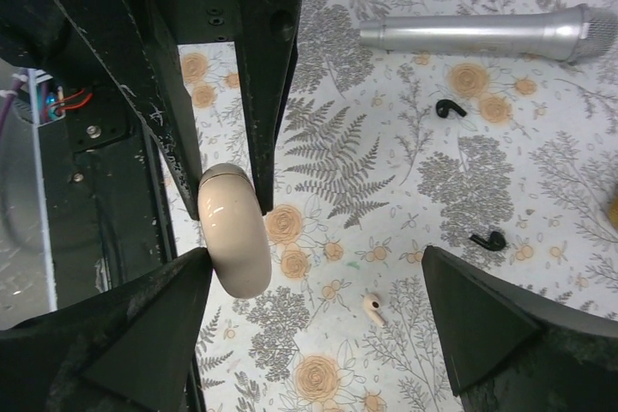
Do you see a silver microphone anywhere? Yes.
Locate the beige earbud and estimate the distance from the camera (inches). (372, 310), 13.2 in
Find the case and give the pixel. (234, 236)
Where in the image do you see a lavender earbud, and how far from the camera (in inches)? Not in view.
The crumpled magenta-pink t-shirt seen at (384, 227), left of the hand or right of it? Not in frame.
